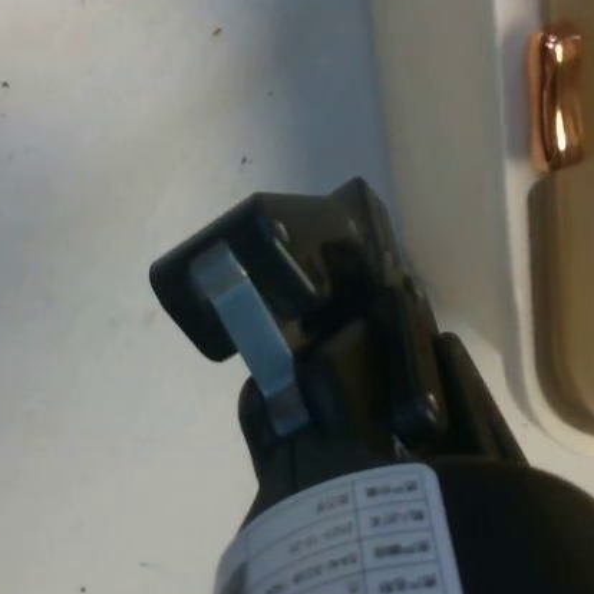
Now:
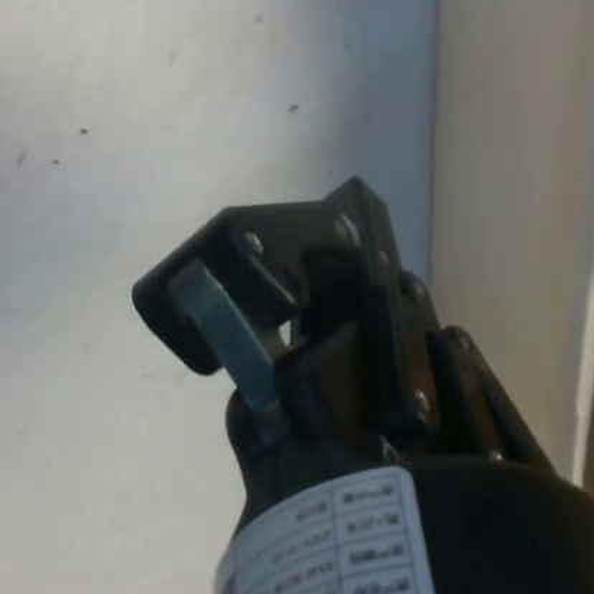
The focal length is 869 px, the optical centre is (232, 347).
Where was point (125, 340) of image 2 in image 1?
[86, 289]
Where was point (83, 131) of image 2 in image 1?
[5, 84]
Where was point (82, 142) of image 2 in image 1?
[6, 95]
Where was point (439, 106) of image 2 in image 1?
[369, 11]
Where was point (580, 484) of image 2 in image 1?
[534, 377]
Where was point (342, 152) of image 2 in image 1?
[275, 73]
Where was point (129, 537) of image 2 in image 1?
[126, 481]
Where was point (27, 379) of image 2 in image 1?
out of view
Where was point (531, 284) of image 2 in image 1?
[463, 180]
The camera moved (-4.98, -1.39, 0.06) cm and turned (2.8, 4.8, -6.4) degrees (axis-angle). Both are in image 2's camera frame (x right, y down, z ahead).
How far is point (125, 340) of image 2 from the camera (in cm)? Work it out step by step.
In image 1: (86, 289)
Lens distortion: small
With the camera's turn undone = (86, 289) rotated by (-2.8, -4.8, 6.4) degrees = (16, 311)
Parallax in x = 16 − 125 = -109 px
Pixels from centre = 16 − 232 = -216 px
Depth = (focal length × move right − pixels from centre × move ahead) / parallax = (869 × (-4.98) − (-216) × 0.06) / (-109) = (-4327.62 − (-12.96)) / (-109) = -4314.66 / (-109) = 39.6 cm
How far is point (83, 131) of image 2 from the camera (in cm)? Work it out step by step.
In image 1: (5, 84)
Lens distortion: small
With the camera's turn undone = (5, 84) rotated by (-2.8, -4.8, 6.4) degrees = (-42, 96)
Parallax in x = -42 − 83 = -125 px
Pixels from centre = -42 − 232 = -274 px
Depth = (focal length × move right − pixels from centre × move ahead) / parallax = (869 × (-4.98) − (-274) × 0.06) / (-125) = (-4327.62 − (-16.44)) / (-125) = -4311.18 / (-125) = 34.5 cm
